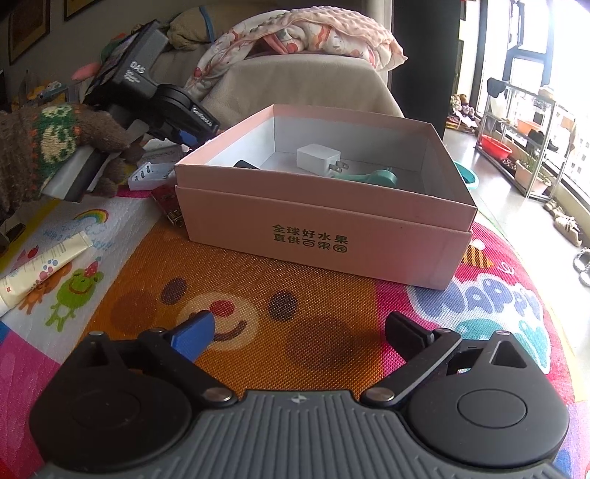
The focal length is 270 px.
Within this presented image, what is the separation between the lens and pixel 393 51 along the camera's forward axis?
1.507ft

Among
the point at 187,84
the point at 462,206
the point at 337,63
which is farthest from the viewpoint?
the point at 187,84

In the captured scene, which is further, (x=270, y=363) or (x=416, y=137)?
(x=416, y=137)

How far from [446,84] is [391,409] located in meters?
1.092

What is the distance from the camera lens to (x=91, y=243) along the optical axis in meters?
0.204

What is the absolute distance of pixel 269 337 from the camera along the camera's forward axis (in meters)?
0.151

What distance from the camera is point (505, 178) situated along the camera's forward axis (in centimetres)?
168.7

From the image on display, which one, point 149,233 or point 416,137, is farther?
point 416,137

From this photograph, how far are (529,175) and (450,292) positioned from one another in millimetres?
2057

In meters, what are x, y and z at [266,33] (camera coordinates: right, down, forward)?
(-0.054, -0.367, 0.361)

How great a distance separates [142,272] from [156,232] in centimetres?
5.0

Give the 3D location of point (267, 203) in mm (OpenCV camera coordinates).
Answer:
(-19, -28, 166)

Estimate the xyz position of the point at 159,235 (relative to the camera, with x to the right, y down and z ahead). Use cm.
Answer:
(-12.2, -1.2, 22.1)

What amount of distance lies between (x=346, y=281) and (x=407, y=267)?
4.2 cm

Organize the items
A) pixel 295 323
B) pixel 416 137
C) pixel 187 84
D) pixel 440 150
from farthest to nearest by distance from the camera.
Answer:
pixel 187 84 > pixel 416 137 > pixel 440 150 > pixel 295 323

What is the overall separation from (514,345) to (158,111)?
0.984ft

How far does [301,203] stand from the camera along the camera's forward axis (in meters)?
0.161

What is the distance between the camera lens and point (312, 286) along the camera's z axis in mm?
180

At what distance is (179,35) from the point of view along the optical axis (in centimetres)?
75.0

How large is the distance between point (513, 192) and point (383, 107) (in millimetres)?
1815

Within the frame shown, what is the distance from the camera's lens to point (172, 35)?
0.746 m

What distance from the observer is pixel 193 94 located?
450 mm
